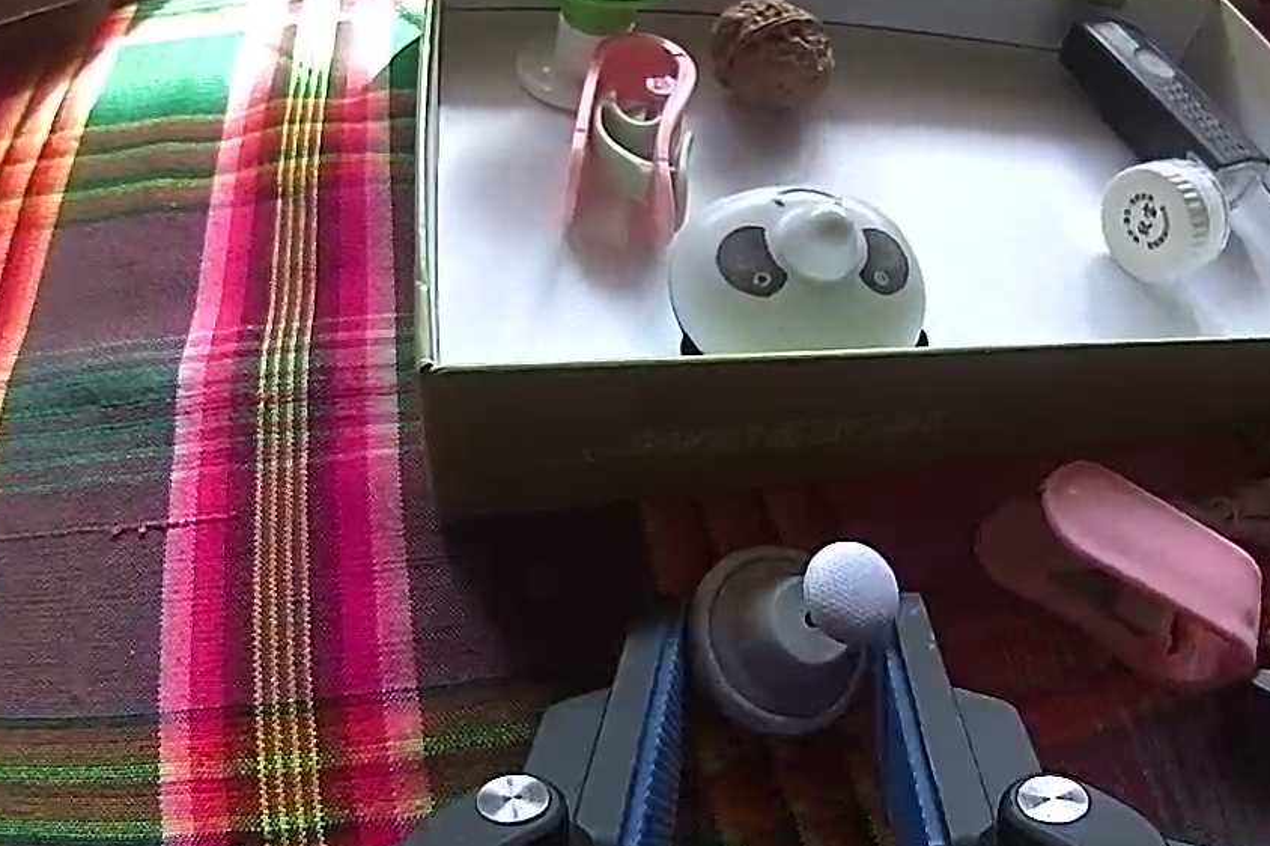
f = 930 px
(1) If someone wrongly assumed the white cap located at (x=1162, y=216) and the white ball located at (x=849, y=586) were equally far from the camera, would they overestimate or underestimate how big the white cap located at (x=1162, y=216) is compared with the white ball located at (x=849, y=586)?
[A] underestimate
[B] overestimate
Solution: A
(2) Making a two-panel strip of the panda lid located at (x=795, y=264) and the white cap located at (x=1162, y=216) arranged as they are in the photo, which panel goes on the left, the white cap located at (x=1162, y=216) or the panda lid located at (x=795, y=264)?
[A] the white cap
[B] the panda lid
Solution: B
(3) Between the white ball located at (x=849, y=586) and the pink clip located at (x=622, y=146), which would max() with key set to pixel x return, the pink clip located at (x=622, y=146) or the white ball located at (x=849, y=586)?
[A] the pink clip
[B] the white ball
Solution: B
(4) If this scene were split into depth-ordered layers for compositing, would the layer for the white ball located at (x=849, y=586) sit above the layer for the pink clip located at (x=622, y=146)?
[A] no
[B] yes
Solution: B
(5) If one person said the black remote located at (x=1171, y=91) is left of the pink clip located at (x=622, y=146) and another said the pink clip located at (x=622, y=146) is left of the black remote located at (x=1171, y=91), which claim would be wrong, the second claim or the first claim?
[A] the second claim
[B] the first claim
Solution: B
(6) Someone sharing the camera's viewpoint is told to glance toward the shallow green box located at (x=927, y=420). With 12 o'clock straight ahead, should they glance nearer 9 o'clock or 3 o'clock?
[A] 9 o'clock
[B] 3 o'clock
Solution: B
